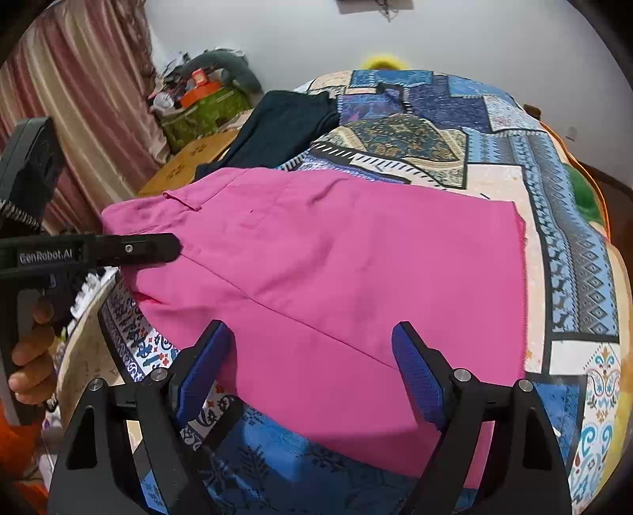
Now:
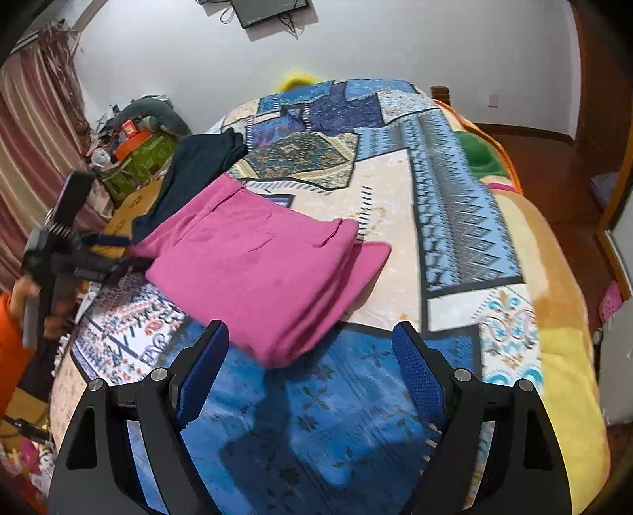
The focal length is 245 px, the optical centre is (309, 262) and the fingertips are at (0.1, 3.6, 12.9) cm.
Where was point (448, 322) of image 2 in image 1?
[565, 368]
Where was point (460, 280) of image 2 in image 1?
[579, 328]
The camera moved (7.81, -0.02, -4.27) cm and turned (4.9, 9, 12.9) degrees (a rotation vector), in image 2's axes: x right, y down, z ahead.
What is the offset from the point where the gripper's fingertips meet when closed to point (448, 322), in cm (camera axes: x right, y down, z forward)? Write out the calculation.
In image 1: (565, 368)
Lens distortion: too large to triangulate
Depth by eye ~ 14.7 cm
Right of the camera ~ 9.7 cm
Down from the camera ~ 4.1 cm
From the fingertips = (right, down, depth) - fingertips = (9.7, 4.1, 14.7) - (0.1, 3.6, 12.9) = (9.6, 0.5, 1.8) cm
Would the fingertips close on that exact spot? no
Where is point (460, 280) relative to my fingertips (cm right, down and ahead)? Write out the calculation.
In image 1: (579, 328)
Lens distortion: too large to triangulate
Depth by eye ~ 16.0 cm
Right of the camera ~ 11.5 cm
Down from the camera ~ 1.4 cm
From the fingertips = (right, down, depth) - fingertips = (11.5, 1.4, 16.0) - (0.1, 3.6, 12.9) = (11.4, -2.2, 3.1) cm
Would the fingertips close on that exact spot? no
